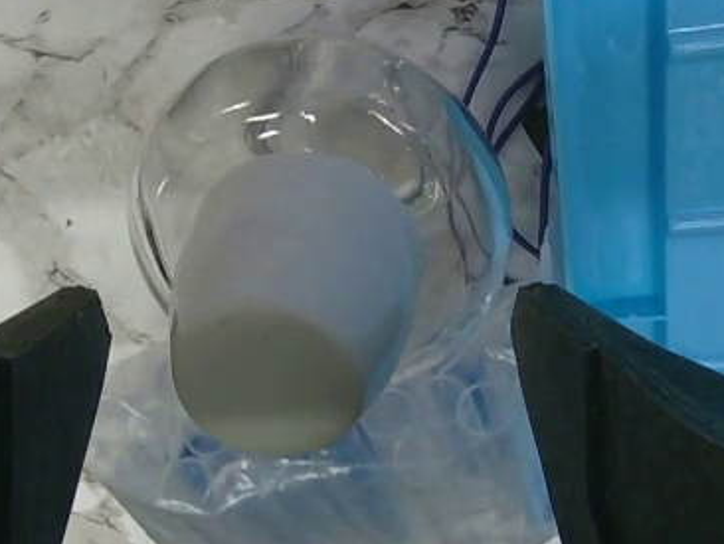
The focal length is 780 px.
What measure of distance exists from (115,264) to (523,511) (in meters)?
0.14

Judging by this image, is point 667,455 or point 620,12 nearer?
point 667,455

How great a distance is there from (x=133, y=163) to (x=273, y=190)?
3.72 inches

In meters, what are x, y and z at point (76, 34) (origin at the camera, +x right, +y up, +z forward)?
(-0.072, 0.060, 0.188)

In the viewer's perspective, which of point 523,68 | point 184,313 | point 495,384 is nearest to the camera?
point 184,313

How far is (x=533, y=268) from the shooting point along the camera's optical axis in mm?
206

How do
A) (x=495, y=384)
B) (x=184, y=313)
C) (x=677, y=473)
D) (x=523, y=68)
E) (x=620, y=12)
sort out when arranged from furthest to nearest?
(x=495, y=384)
(x=523, y=68)
(x=620, y=12)
(x=184, y=313)
(x=677, y=473)

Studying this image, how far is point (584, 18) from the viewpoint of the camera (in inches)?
5.85

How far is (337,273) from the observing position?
0.381ft

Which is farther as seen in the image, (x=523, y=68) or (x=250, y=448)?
(x=523, y=68)

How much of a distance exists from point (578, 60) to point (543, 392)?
6.6 cm

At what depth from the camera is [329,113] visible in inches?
5.54

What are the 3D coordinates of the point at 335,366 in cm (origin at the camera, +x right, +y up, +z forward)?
(-0.4, -1.3, 11.2)

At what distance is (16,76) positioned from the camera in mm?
196

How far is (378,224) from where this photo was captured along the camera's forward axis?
0.421ft

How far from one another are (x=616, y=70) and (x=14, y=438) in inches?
4.97

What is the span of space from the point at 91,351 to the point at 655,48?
122mm

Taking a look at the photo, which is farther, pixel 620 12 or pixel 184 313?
pixel 620 12

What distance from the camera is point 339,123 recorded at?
0.14m

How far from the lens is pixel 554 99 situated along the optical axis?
15.7 cm

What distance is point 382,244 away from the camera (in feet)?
0.41

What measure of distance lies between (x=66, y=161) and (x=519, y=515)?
0.16 meters

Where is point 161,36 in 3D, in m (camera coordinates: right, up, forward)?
(-0.050, 0.058, 0.187)
